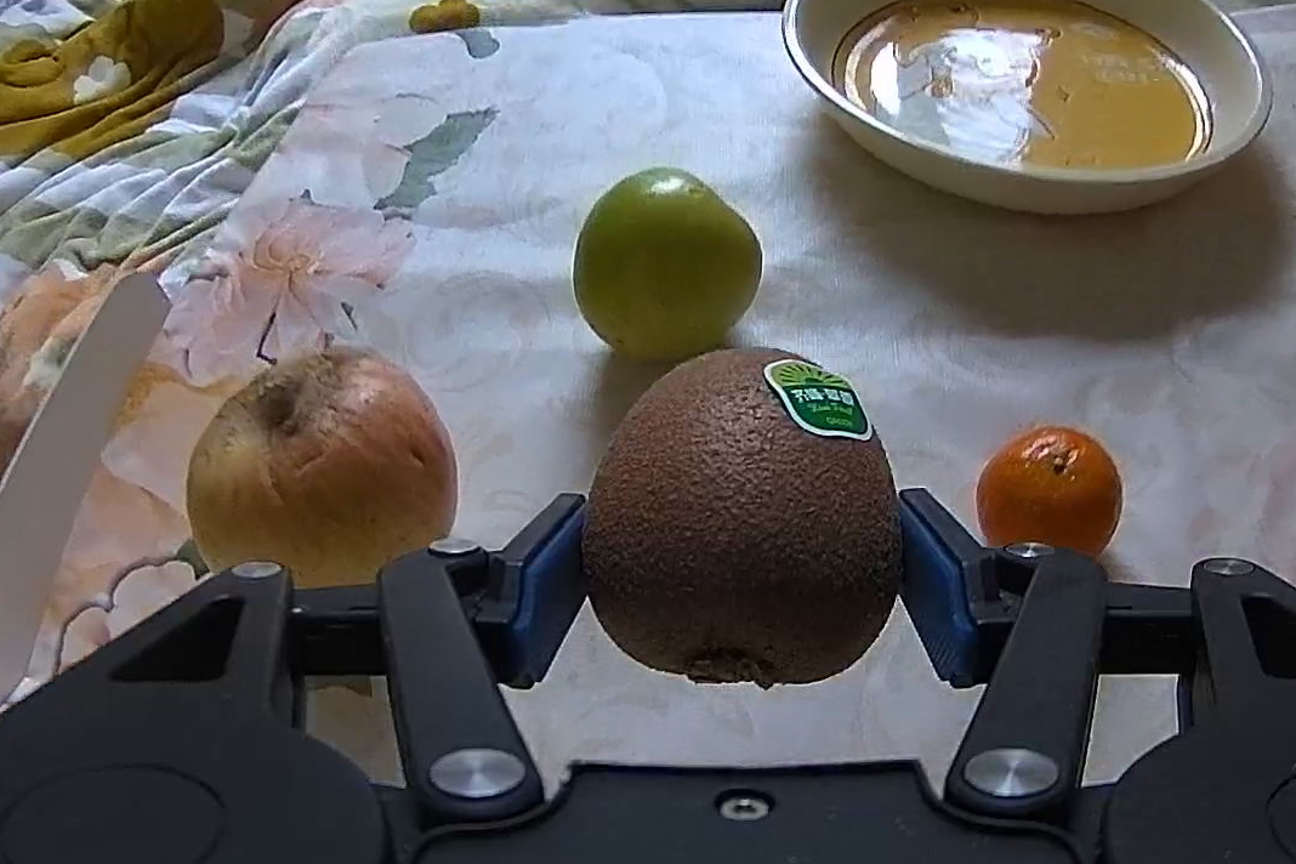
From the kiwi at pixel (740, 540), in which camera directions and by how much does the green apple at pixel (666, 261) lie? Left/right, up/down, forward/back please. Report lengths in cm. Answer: 2.1 cm to the left; 4.2 cm up; 13.3 cm forward.
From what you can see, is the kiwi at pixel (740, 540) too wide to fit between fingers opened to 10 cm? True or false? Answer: False.
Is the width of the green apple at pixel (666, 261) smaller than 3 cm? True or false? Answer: False.
